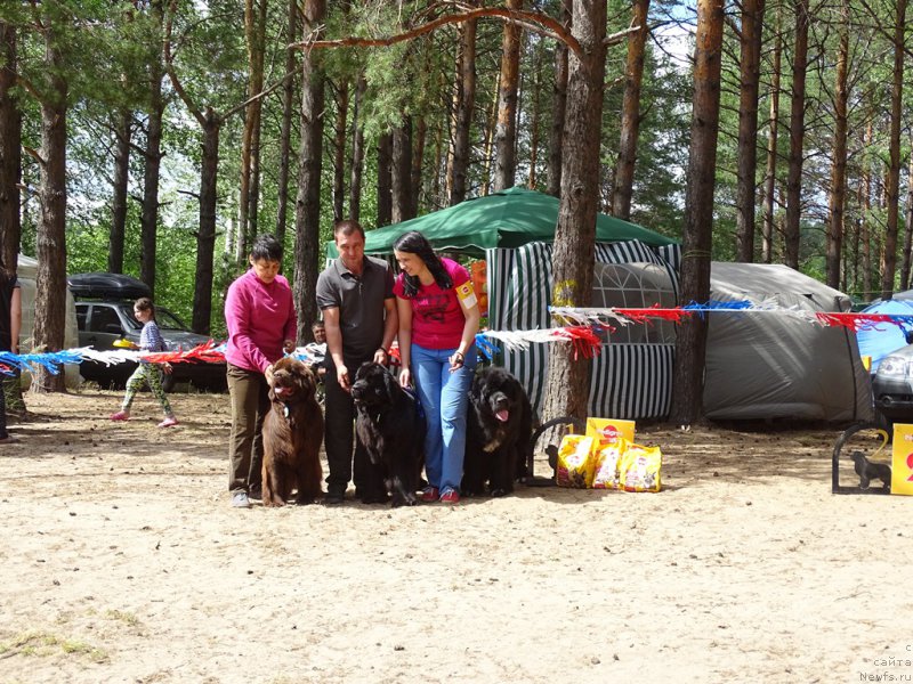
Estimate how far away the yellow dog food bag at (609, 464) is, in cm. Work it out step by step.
Opposite edges: (618, 439), (608, 489)
Actual size: about 37.3 cm
Size in the image = sqrt((618 - 608)^2 + (489 - 439)^2) = 51 px
Focal length: about 960 px
Depth = focal length * actual size / size in the image = 960 * 37.3 / 51 = 702.1 cm
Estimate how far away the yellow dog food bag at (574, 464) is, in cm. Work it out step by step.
Opposite edges: (576, 434), (576, 488)
Actual size: about 39.5 cm
Size in the image = 488 - 434 = 54 px
Depth = focal length * actual size / size in the image = 960 * 39.5 / 54 = 702.2 cm
